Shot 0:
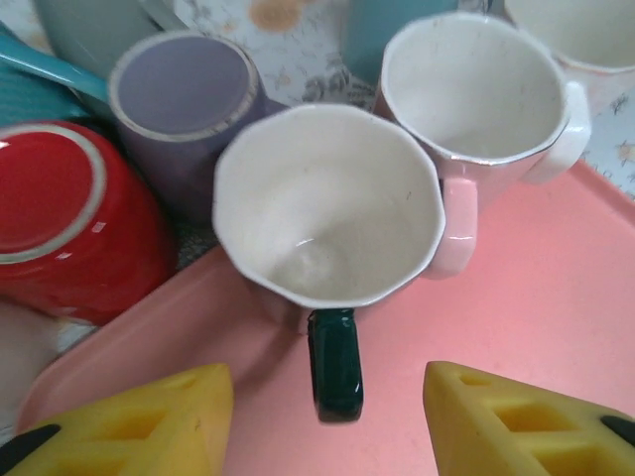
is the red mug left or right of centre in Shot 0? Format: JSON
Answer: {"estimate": "left"}
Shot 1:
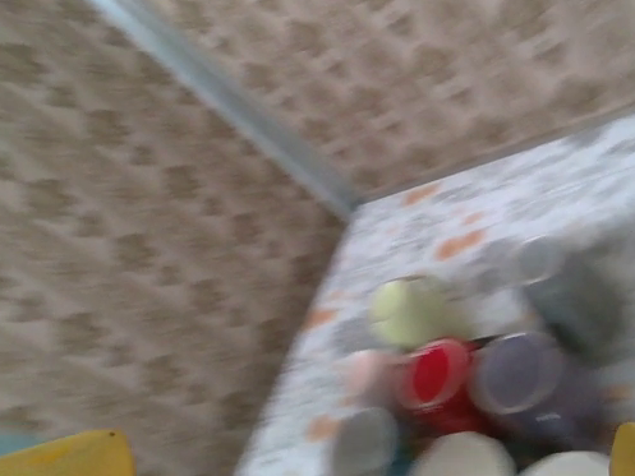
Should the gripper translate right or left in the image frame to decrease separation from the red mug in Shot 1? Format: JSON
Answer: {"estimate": "right"}
